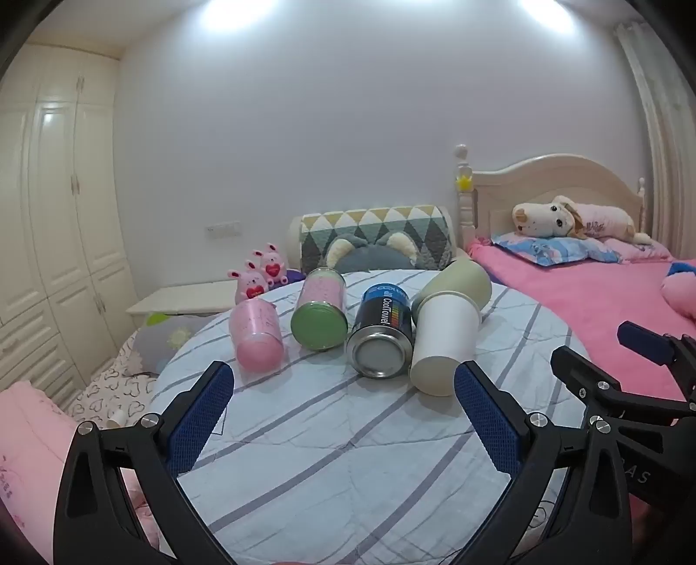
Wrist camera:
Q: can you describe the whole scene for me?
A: it's a bedroom with a round table in the middle, covered by a pale striped cloth with several cups and cans lying on it. there's a bed with pink bedding on the right and tall cream wardrobes on the left. black gripper fingers with blue pads reach in from the bottom.
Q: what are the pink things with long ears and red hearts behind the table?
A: plush bunny toys
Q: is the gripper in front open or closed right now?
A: it's open
Q: camera-to-pixel 303,191 minus camera-to-pink cup @ 257,337? No need to be exact.
A: Along the optical axis, pixel 303,191 is offset behind the pink cup @ 257,337 by 101 cm.
Q: Please estimate how far the green lid @ 320,311 lies from the green cup @ 457,283. No need to be exact.
A: The distance of the green lid @ 320,311 from the green cup @ 457,283 is about 16 cm.
Q: Could you check which is nearer to the camera, the grey cushion @ 373,258 or pixel 283,379?
A: Looking at the grey cushion @ 373,258 and pixel 283,379, what sits nearer the lens is pixel 283,379.
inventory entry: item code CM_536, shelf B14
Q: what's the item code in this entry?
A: CM_536
